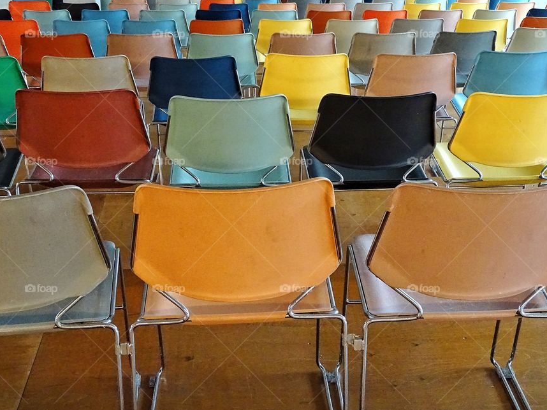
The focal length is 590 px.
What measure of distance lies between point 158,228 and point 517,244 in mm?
1108

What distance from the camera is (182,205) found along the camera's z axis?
1.72 m

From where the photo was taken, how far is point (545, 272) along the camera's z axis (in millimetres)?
1900

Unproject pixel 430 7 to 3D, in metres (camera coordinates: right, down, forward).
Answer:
(2.09, -2.64, 7.77)

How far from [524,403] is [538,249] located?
2.81 feet

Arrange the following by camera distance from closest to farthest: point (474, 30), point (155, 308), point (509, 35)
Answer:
point (155, 308), point (474, 30), point (509, 35)

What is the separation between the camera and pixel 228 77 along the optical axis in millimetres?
3765

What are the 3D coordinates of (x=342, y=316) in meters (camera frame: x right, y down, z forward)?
(0.23, 0.37, 1.97)

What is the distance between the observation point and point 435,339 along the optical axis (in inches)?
107

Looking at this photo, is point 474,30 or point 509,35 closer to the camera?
point 474,30

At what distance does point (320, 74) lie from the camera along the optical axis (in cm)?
372

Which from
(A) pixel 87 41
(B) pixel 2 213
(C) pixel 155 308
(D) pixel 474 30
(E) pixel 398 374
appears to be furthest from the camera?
(D) pixel 474 30

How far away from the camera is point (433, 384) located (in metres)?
2.46

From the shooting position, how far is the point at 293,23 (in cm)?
568

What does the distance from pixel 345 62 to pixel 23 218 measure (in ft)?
8.10

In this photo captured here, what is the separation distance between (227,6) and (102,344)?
5.66m

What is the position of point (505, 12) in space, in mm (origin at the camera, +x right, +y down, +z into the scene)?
(2596, -2161, 6522)

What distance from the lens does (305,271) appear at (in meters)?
1.93

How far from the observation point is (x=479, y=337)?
8.95 feet

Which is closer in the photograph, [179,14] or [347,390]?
[347,390]

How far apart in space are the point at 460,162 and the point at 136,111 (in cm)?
172

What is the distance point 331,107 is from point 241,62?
90.9 inches

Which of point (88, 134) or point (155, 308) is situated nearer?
point (155, 308)
